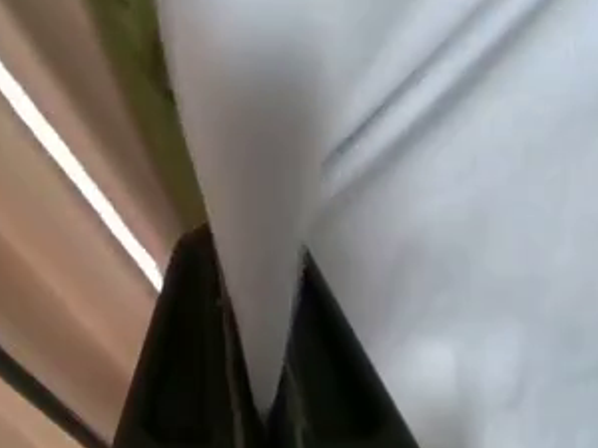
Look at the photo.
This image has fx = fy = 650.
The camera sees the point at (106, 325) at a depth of 91.1 centimetres.
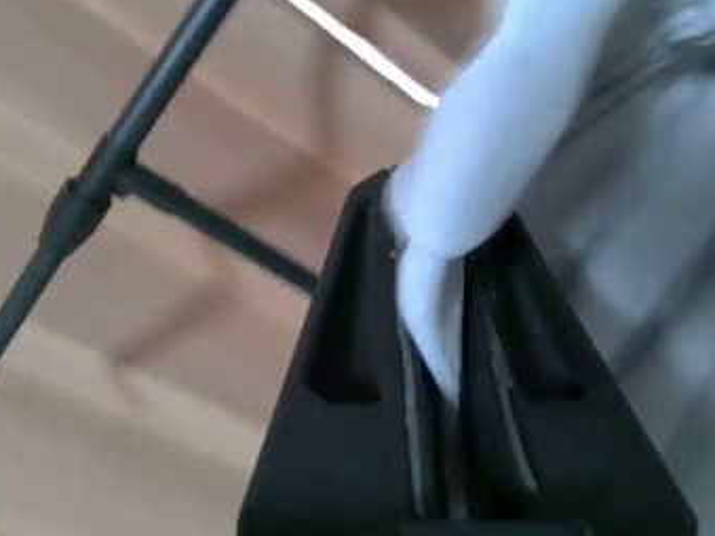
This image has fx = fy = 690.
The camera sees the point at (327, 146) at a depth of 71.5 centimetres.
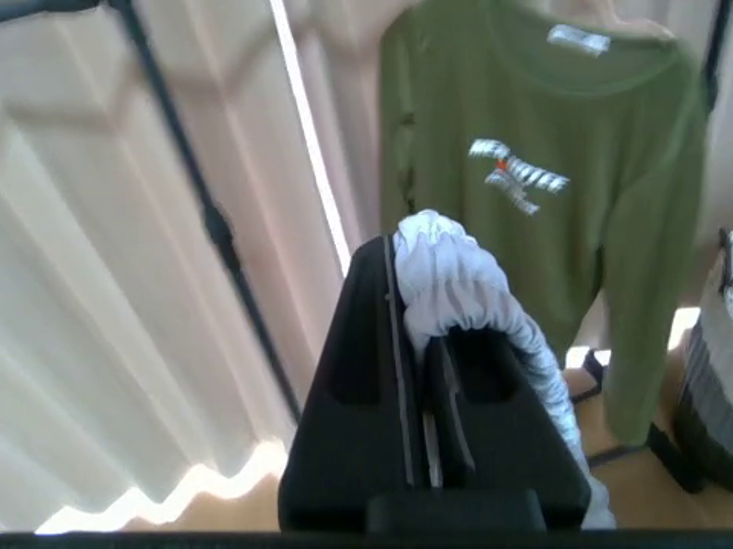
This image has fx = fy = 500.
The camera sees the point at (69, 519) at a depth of 124.8 centimetres.
